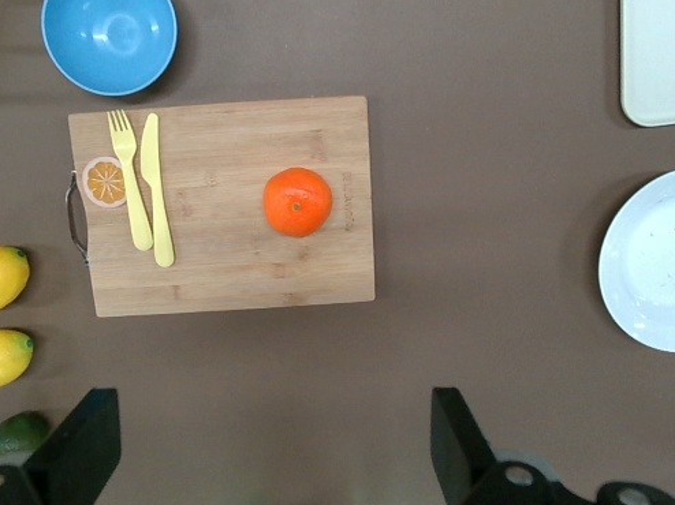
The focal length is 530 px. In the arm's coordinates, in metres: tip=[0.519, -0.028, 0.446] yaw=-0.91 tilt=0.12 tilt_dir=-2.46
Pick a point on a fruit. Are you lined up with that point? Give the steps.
Fruit: at (298, 197)
Spot straight below the gripper: (299, 180)
Gap right in the image ≈ -0.002 m
Gap up in the image ≈ -0.015 m
Image right, in the arm's axes = (cos(yaw), sin(yaw)) = (cos(-0.91), sin(-0.91)) = (0.614, -0.790)
Image up, in the arm's axes = (-sin(yaw), cos(yaw)) = (0.790, 0.614)
Move = gap right × image right + gap up × image up = -0.002 × (0.614, -0.790) + (-0.015) × (0.790, 0.614) = (-0.013, -0.008) m
Target = tip + move = (0.519, -0.028) + (-0.013, -0.008) = (0.506, -0.036) m
Distance to move = √((-0.013)² + (-0.008)²) = 0.015 m
Lined up (within 0.02 m)? 0.015 < 0.02, so yes
